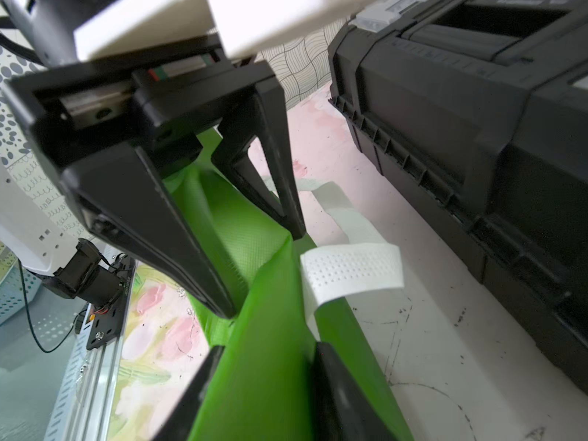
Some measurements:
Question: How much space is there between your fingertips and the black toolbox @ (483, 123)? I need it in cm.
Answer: Approx. 17.3 cm

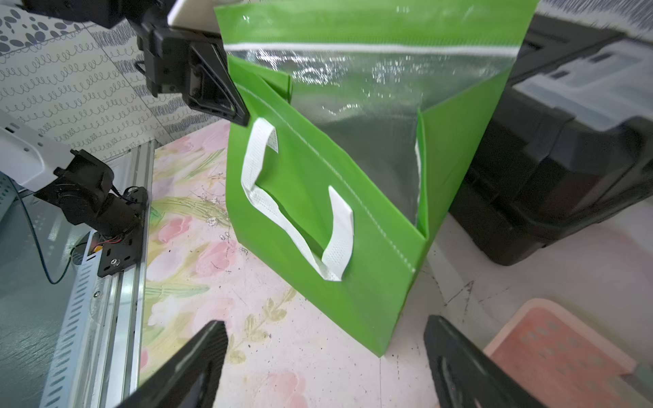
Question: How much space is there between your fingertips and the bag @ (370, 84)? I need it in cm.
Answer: Approx. 14.7 cm

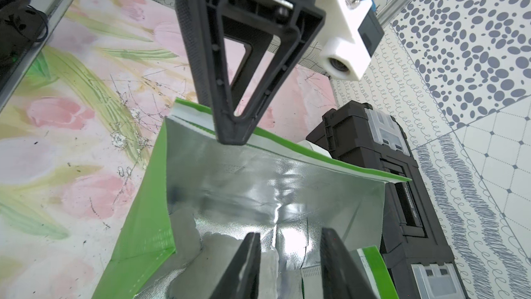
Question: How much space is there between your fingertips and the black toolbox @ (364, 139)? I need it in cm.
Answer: Approx. 35.2 cm

